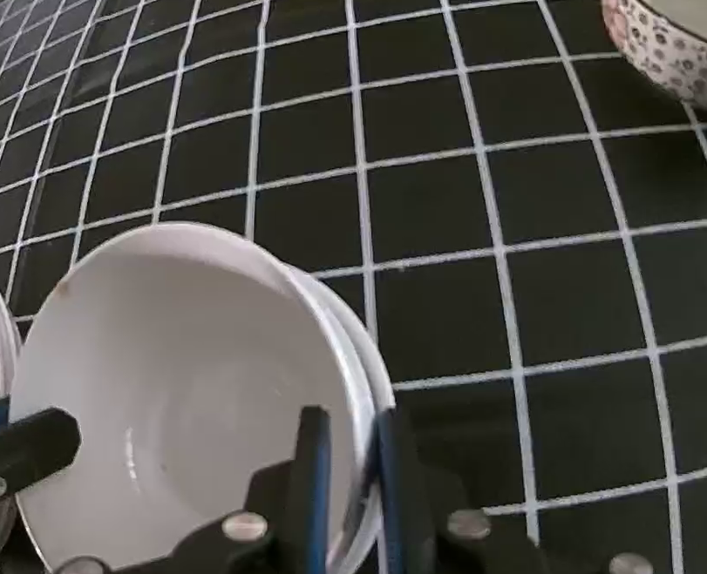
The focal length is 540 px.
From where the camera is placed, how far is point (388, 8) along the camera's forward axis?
0.260m

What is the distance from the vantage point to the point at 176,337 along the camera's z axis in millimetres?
153

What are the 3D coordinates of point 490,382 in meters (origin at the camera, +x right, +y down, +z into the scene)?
(0.048, 0.034, 0.179)

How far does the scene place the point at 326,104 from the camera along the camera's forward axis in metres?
0.244

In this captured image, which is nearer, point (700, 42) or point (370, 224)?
point (700, 42)

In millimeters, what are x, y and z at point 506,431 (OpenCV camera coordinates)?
(52, 50, 172)

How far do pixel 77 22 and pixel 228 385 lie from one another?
1.179ft

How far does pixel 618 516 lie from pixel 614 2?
0.194m

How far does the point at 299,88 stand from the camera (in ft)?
0.826

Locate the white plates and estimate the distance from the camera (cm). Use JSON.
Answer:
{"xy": [181, 391], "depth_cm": 15.8}

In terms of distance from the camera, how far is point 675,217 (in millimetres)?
183

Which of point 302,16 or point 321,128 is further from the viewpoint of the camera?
point 302,16

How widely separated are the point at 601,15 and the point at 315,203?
17.9cm

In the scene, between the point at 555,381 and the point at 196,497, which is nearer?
the point at 196,497

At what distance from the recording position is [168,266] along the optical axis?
0.138 m

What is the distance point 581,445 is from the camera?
0.163 metres

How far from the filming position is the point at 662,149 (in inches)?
7.65

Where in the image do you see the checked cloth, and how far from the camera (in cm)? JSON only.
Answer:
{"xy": [434, 182], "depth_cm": 21.4}

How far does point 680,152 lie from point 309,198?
6.44 inches
